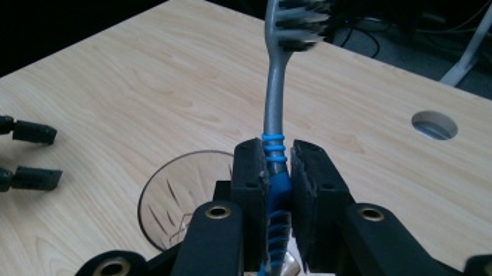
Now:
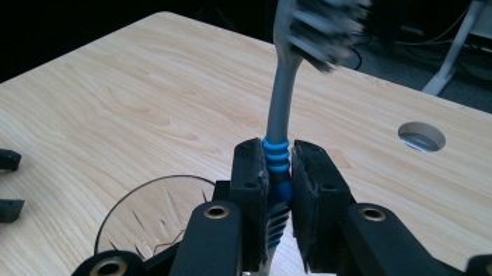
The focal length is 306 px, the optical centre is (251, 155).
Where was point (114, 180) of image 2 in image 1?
[141, 156]
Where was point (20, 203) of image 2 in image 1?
[58, 174]
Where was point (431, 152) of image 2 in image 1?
[442, 140]
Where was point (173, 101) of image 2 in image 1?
[195, 84]
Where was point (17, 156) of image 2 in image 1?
[53, 131]
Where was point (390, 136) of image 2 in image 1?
[403, 124]
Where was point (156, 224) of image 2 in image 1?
[185, 195]
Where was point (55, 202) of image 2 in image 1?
[88, 174]
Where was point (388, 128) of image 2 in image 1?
[402, 116]
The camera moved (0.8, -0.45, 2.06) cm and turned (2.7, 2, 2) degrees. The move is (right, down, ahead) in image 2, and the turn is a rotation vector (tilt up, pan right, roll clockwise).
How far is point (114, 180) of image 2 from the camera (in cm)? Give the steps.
Same point in image 1: (141, 156)
Lens distortion: small
With the camera's turn undone = (141, 156) rotated by (-2.7, -2, -2) degrees = (129, 175)
Shift in x = 129 - 114 = 15 px
Pixels from centre = 129 - 251 = -122 px
Depth = (focal length * move right - pixels from centre * move ahead) / shift = (306 * 0.8 - (-122) * 2.06) / 15 = (244.8 - (-251.32)) / 15 = 496.12 / 15 = 33.1 cm
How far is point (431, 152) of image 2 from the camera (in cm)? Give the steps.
Same point in image 1: (442, 140)
Lens distortion: small
With the camera's turn undone = (442, 140) rotated by (-2.7, -2, -2) degrees = (427, 148)
Shift in x = 427 - 431 = -4 px, too small to triangulate
Depth ≈ 32.6 cm
